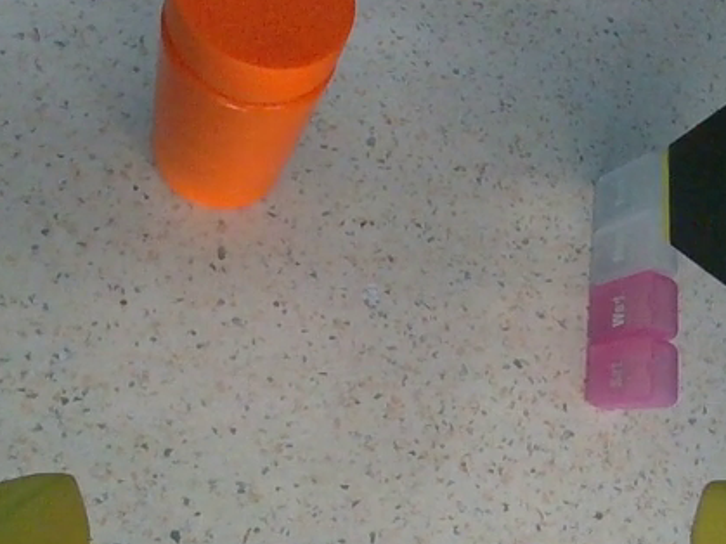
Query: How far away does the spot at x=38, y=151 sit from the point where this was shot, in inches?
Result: approximately 10.1 in
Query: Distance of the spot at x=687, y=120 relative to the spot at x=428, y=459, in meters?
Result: approximately 0.242 m
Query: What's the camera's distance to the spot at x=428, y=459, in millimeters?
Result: approximately 274 mm
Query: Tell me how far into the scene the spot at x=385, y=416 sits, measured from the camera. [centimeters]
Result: approximately 27.3 cm
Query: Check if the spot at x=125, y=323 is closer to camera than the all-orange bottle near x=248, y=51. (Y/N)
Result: N
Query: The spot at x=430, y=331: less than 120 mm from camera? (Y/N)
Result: N
